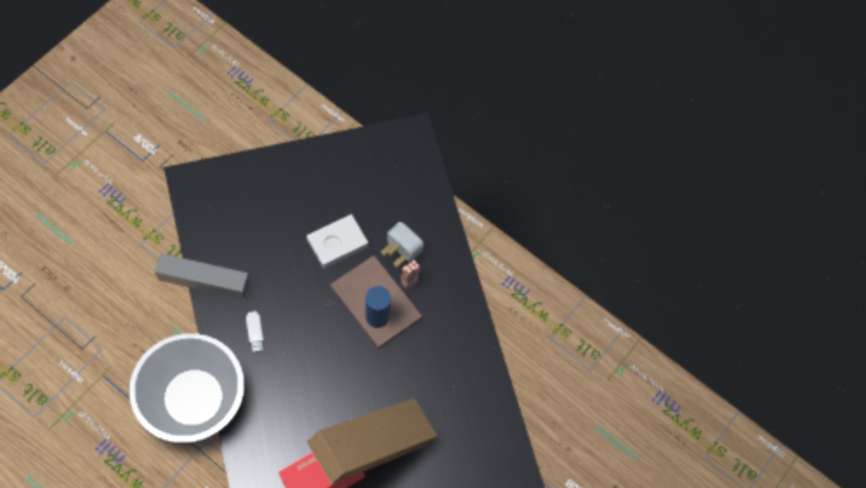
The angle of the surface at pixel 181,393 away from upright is 90°.
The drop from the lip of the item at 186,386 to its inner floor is 4.5 cm.
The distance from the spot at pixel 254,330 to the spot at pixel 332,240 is 15.2 cm.
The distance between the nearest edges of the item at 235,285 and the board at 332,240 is 8.7 cm.
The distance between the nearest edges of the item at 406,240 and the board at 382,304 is 1.0 cm.
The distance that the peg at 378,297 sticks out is 6.5 cm.
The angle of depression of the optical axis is 66°.
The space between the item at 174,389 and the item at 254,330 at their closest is 4.3 cm.
